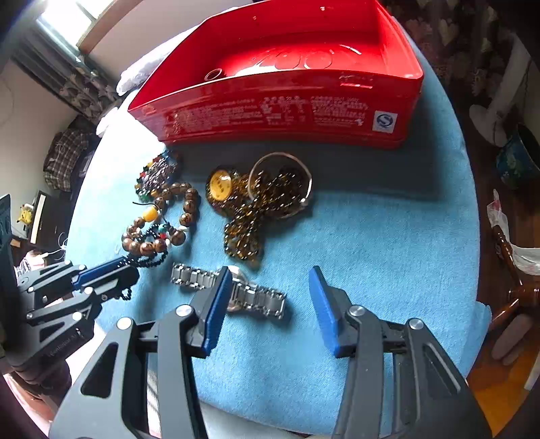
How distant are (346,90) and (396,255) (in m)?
0.103

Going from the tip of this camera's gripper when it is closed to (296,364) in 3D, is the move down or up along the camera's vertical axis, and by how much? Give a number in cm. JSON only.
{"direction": "down", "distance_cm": 5.5}

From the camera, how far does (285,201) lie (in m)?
0.133

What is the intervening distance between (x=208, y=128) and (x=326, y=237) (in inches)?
5.13

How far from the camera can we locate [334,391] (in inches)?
3.76

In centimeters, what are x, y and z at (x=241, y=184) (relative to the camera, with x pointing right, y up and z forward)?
(-2.2, 2.7, 15.1)

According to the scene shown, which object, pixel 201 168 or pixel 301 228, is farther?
pixel 201 168

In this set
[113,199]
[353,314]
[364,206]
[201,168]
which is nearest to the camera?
[353,314]

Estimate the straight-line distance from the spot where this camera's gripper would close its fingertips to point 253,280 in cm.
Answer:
1.4

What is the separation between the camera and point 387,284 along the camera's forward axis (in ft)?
0.357

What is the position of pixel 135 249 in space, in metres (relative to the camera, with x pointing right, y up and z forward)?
(-0.108, -0.022, 0.139)

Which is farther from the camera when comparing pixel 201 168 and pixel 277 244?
pixel 201 168

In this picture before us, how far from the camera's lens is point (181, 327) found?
0.067 metres

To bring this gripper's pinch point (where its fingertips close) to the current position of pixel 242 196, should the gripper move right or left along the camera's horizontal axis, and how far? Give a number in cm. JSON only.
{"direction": "left", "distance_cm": 2.2}

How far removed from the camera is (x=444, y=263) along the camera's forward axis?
0.098 meters

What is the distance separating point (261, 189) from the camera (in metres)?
0.137

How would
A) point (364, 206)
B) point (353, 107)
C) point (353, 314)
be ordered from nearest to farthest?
point (353, 314) → point (353, 107) → point (364, 206)

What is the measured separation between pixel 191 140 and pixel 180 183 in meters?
0.046

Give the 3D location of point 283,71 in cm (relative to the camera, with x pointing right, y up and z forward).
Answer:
(0.7, 8.3, 9.3)

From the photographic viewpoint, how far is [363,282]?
11.4 centimetres

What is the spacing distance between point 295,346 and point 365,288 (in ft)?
0.187

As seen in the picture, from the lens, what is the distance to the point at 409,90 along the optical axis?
2.99 inches

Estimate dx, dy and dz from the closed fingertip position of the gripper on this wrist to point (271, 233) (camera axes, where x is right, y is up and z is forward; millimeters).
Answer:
(-1, 28, 11)

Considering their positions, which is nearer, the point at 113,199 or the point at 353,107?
the point at 353,107

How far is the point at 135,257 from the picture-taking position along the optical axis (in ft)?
0.467

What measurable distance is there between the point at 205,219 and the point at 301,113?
107 millimetres

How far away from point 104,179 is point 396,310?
0.386 meters
